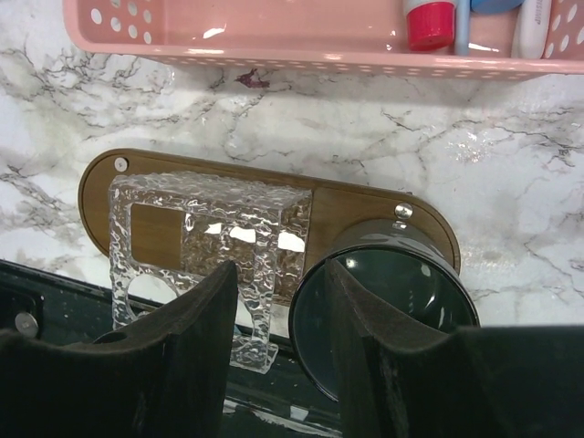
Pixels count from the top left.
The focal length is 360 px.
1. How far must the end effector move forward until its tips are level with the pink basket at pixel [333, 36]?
0.183 m.
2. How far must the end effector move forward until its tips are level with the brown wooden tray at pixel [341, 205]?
0.089 m.
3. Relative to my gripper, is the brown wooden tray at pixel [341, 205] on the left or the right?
Right.
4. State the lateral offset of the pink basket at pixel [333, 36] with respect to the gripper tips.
0.034 m right.
